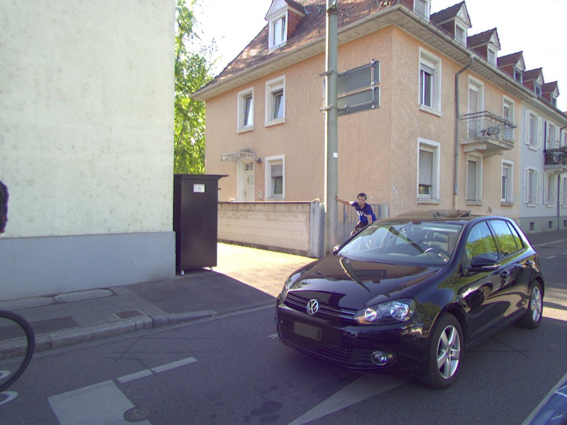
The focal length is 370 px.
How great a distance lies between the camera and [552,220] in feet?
81.6

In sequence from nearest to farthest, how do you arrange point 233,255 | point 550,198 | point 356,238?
point 356,238 < point 233,255 < point 550,198

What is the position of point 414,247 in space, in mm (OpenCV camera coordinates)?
(1824, 471, 5315)

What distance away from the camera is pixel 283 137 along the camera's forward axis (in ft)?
52.5

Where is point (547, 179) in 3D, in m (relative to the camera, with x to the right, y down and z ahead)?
(16.47, -2.00, 24.13)

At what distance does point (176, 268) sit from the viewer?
783cm

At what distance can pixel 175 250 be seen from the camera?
7.12 metres

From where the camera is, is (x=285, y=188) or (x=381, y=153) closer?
(x=381, y=153)

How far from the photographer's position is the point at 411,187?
43.1ft

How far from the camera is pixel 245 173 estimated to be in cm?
1852

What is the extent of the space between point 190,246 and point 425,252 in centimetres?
441

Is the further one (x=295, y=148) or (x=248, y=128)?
(x=248, y=128)

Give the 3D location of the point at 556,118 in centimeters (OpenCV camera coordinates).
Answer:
(1782, -591, 2524)

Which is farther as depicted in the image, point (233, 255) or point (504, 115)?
point (504, 115)

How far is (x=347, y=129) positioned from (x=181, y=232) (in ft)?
27.0

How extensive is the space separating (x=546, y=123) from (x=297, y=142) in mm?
18093

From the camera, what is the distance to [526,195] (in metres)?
21.5

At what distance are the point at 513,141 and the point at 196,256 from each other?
15.4 metres

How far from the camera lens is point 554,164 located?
78.4ft

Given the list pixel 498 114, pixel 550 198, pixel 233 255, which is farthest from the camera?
pixel 550 198

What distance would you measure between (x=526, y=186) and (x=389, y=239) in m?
20.1

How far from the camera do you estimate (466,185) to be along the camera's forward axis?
52.9 feet

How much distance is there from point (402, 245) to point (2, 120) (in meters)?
6.13
